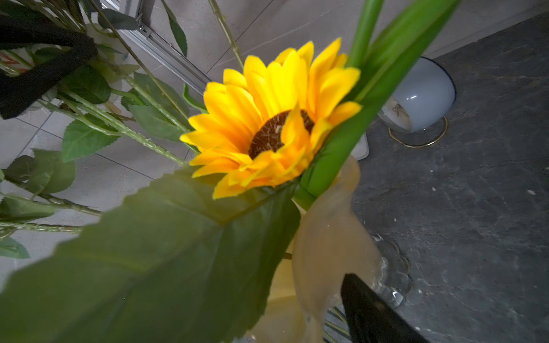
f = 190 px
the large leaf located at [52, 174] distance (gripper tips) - 7.6 in.
